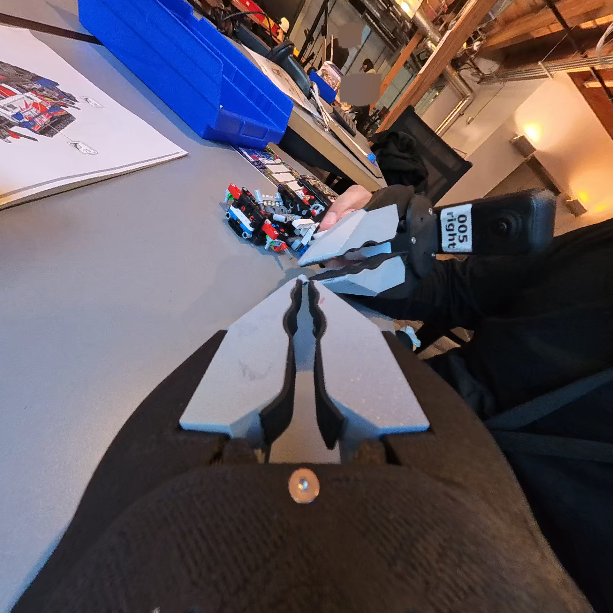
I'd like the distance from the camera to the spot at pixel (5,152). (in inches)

7.1 in.

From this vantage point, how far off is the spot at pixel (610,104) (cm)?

I'd estimate 365.6 cm.

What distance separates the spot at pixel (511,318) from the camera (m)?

Around 0.319 m.

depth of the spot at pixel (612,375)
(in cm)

Maybe 21.7 cm.

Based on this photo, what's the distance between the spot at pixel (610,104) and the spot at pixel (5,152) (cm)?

Best guess: 634.4 cm.

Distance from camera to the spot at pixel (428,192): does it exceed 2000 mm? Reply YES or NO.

NO

